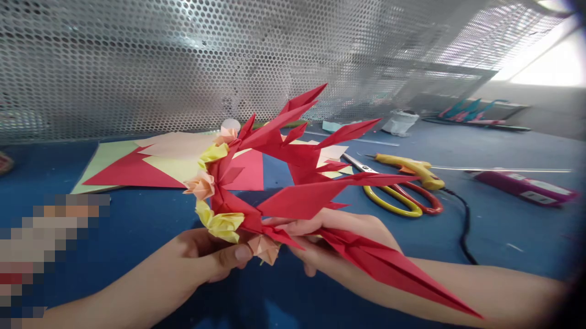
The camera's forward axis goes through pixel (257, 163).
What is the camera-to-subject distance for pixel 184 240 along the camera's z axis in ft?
0.428

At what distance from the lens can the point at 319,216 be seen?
0.111 m

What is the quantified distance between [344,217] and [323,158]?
0.277m

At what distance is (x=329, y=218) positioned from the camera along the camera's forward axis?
10.8 centimetres

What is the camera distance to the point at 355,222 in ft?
0.344

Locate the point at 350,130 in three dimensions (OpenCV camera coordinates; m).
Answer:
(0.100, -0.047, 0.157)

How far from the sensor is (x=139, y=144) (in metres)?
0.364

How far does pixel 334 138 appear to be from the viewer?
168mm

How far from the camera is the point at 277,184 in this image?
27.0cm

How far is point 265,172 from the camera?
29.4 centimetres

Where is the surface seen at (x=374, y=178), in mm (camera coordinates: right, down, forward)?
(112, 19, 140)

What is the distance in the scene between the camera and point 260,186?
26.2cm

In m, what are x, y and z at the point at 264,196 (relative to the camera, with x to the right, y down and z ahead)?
(0.012, 0.073, 0.242)
